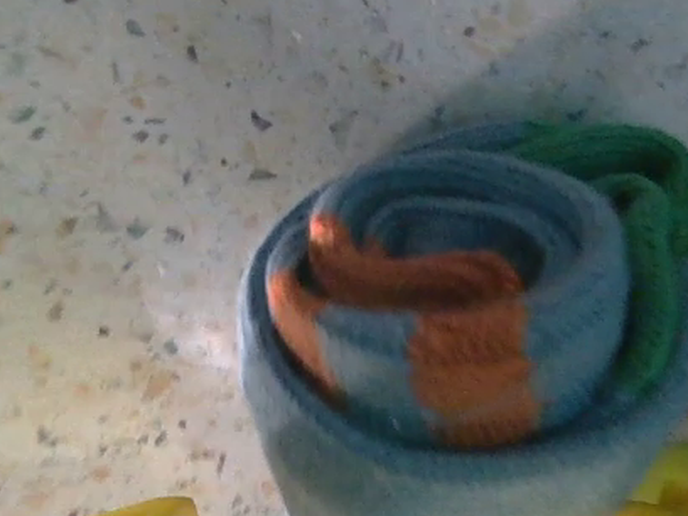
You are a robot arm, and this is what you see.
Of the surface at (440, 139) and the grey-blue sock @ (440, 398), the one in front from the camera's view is the grey-blue sock @ (440, 398).
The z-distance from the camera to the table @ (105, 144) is 8.5 centimetres.
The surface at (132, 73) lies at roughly 8.2 centimetres from the camera.
